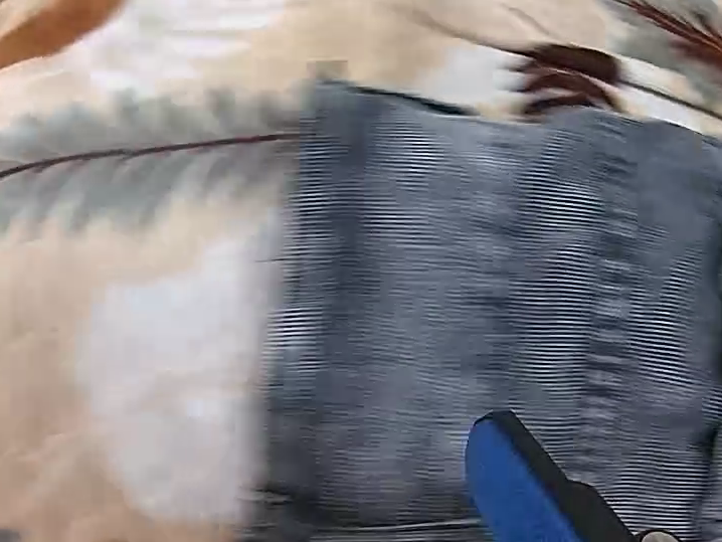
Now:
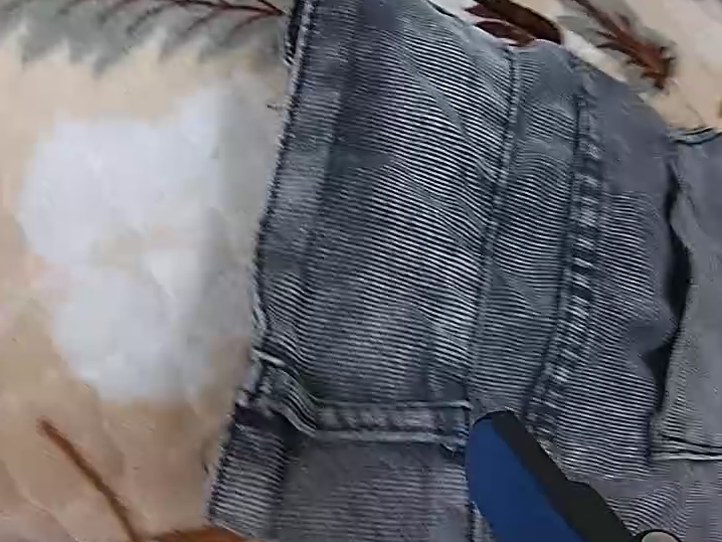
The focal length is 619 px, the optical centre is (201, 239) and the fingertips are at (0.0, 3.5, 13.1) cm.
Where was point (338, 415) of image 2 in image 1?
[334, 541]
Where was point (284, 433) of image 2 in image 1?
out of view
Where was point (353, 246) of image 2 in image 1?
[350, 386]
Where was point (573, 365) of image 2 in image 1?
[600, 468]
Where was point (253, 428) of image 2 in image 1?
out of view
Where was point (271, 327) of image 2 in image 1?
[272, 468]
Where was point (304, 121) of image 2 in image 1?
[302, 270]
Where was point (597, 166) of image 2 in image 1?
[626, 245]
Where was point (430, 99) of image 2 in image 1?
[425, 224]
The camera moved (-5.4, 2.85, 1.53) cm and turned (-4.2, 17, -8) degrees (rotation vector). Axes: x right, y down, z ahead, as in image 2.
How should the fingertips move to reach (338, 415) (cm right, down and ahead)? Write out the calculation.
Same point in image 1: (334, 541)
Lens distortion: large, but it mostly cancels out here
Without the rotation = (334, 541) rotated by (4.2, -17, 8) degrees = (109, 486)
Shift in x = 109 - 338 = -229 px
Pixels from centre = 109 - 201 = -92 px
Depth = (focal length × move right - pixels from centre × move ahead) / shift = (619 × (-5.4) - (-92) × 1.53) / (-229) = (-3342.6 - (-140.76)) / (-229) = -3201.84 / (-229) = 14.0 cm
Right of the camera ≈ 3.3 cm
Down from the camera ≈ 4.2 cm
From the fingertips = (right, down, depth) - fingertips = (3.3, 4.2, 14.0) - (0.0, 3.5, 13.1) = (3.3, 0.7, 0.9) cm
Would closing now pinch that exact spot? maybe
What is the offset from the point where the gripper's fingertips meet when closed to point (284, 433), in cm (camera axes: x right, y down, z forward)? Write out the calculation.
Same point in image 1: out of view, so can't triangulate
Depth by eye ≈ 13.9 cm
Right of the camera ≈ 1.9 cm
Down from the camera ≈ 4.6 cm
From the fingertips = (right, down, depth) - fingertips = (1.9, 4.6, 13.9) - (0.0, 3.5, 13.1) = (1.9, 1.1, 0.8) cm
Would closing now pinch that exact spot? maybe
